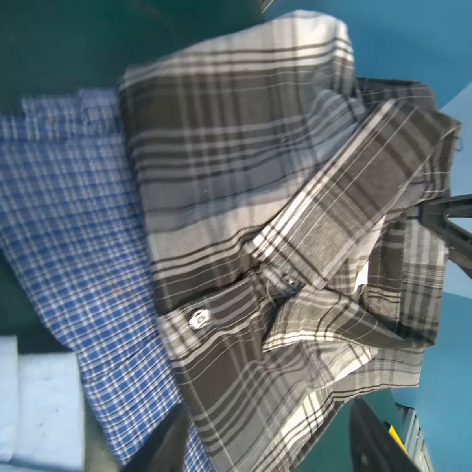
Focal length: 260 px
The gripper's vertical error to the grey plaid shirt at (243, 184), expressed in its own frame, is 0.046 metres up.
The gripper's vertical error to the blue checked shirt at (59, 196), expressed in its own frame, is 0.043 metres up.
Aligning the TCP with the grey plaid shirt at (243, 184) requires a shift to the left.
